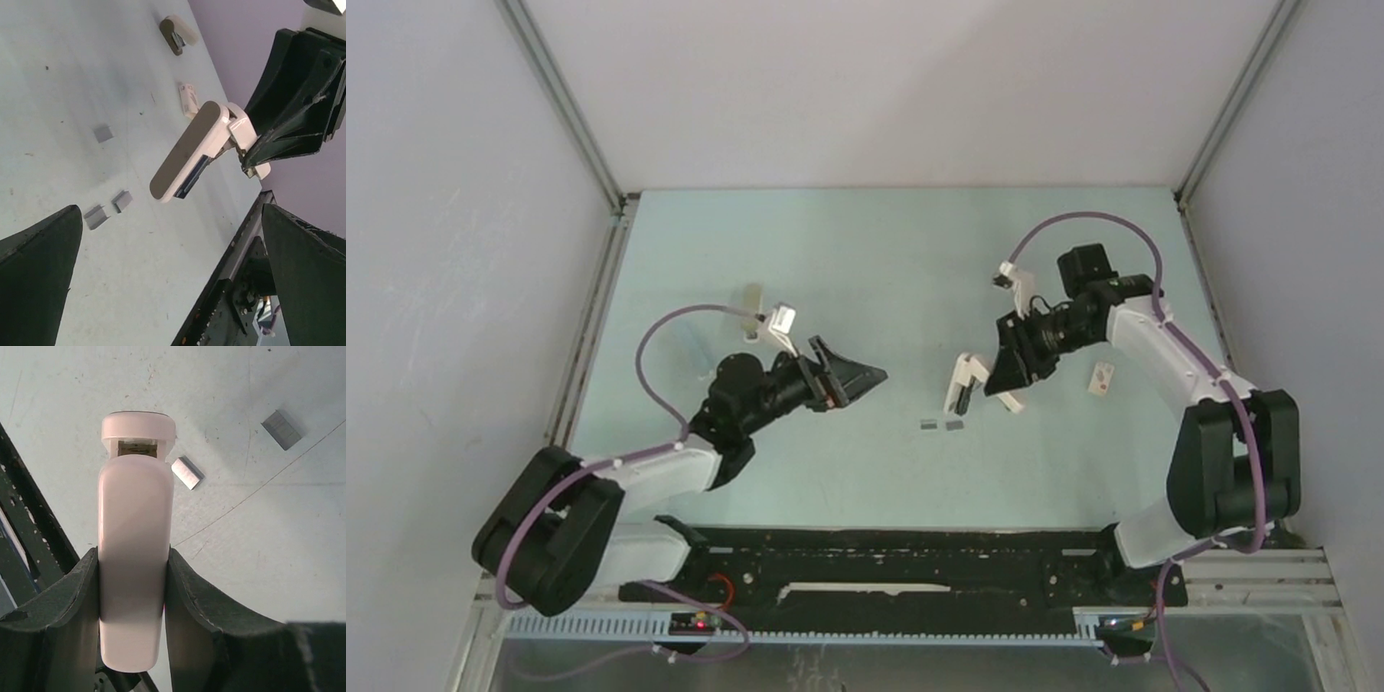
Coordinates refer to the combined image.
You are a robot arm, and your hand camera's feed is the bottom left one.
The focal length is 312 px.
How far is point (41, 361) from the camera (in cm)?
32.9
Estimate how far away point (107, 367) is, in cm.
28.4
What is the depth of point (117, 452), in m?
0.13
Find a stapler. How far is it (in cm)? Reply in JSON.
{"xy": [133, 512], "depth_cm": 11.3}
